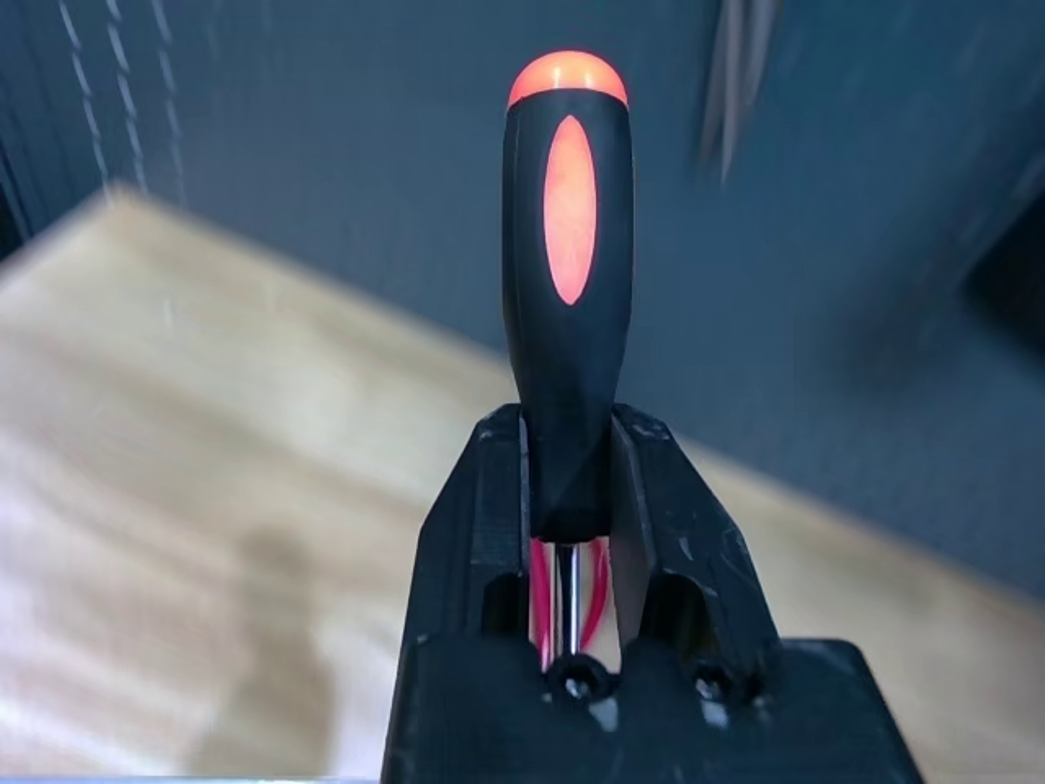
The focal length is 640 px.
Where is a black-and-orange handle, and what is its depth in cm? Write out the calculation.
Position in the image: (567, 244)
Edge pixels: (568, 53), (568, 543)
Size in the image = 543 - 53 = 490 px
Real size ≈ 8.5 cm
Distance = focal length × real size / size in the image = 640 × 8.5 / 490 = 11.1 cm
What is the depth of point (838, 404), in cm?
32.4
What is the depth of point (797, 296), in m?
0.287
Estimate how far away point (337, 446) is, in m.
0.321
